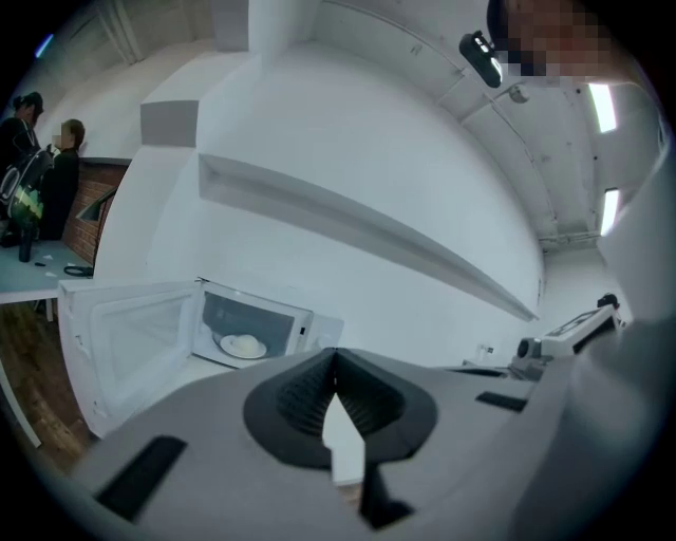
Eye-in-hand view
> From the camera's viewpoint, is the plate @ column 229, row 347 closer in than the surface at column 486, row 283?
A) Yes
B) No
A
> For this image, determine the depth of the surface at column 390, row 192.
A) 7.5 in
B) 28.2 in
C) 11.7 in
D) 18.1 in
B
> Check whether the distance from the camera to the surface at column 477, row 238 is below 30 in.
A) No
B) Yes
A
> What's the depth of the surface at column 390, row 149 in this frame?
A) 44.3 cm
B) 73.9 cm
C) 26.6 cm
B
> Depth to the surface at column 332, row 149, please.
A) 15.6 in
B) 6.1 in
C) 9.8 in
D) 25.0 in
D
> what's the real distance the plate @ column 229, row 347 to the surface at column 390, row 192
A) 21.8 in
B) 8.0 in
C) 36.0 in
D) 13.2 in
C
